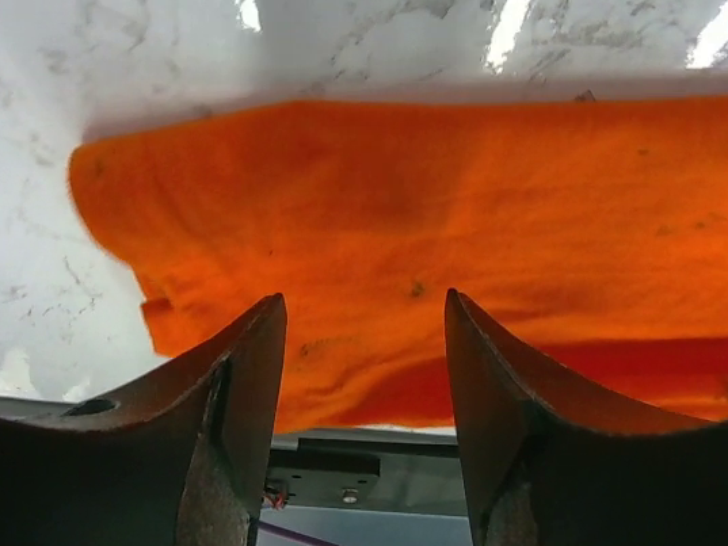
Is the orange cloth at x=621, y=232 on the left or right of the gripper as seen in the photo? Right.
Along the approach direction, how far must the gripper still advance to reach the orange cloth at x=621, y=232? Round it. 2 centimetres.
